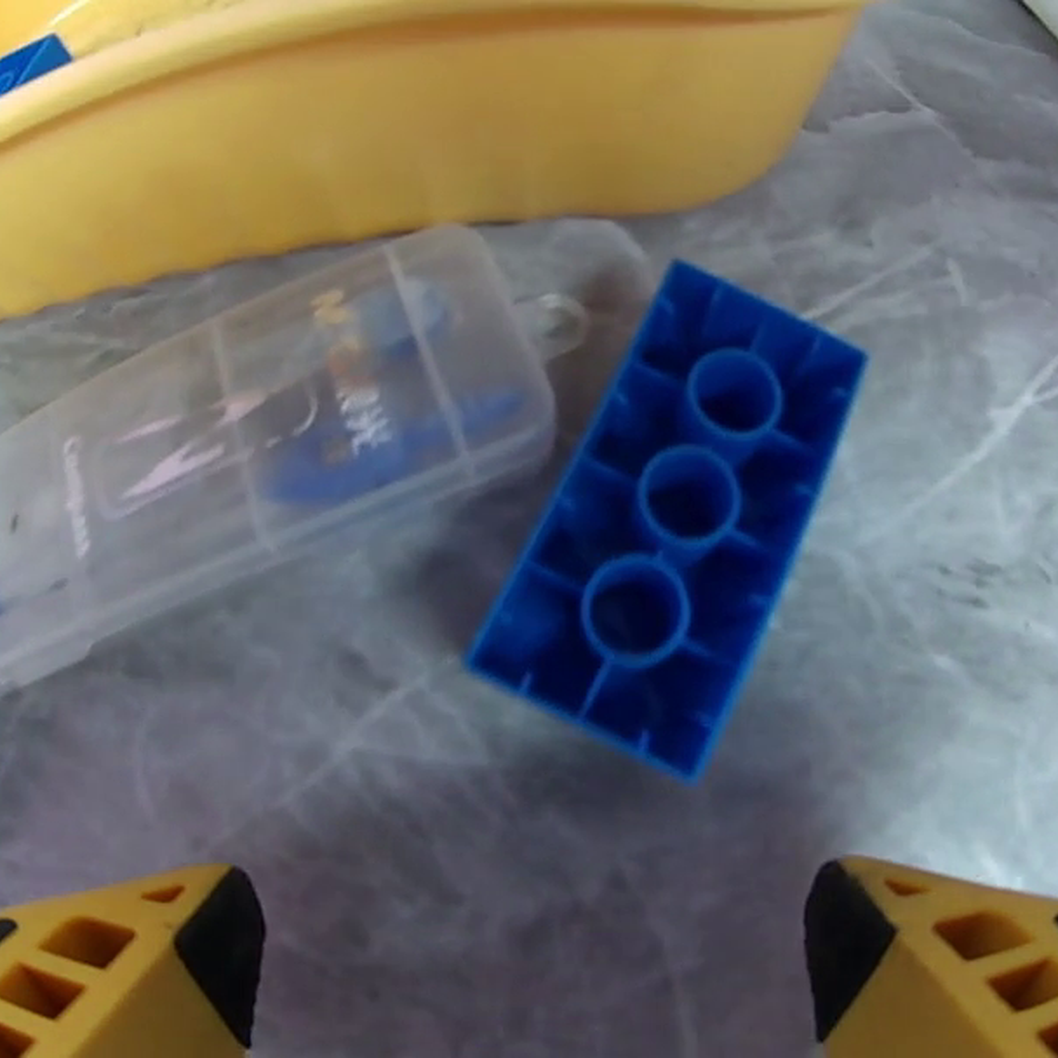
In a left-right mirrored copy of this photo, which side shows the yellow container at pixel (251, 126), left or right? Right.
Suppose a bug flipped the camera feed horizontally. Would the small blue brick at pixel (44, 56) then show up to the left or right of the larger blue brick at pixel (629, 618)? Right.
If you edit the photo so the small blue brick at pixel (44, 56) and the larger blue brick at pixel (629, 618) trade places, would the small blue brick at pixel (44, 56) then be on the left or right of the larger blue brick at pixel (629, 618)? Right.
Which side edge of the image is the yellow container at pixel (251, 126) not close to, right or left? Right.
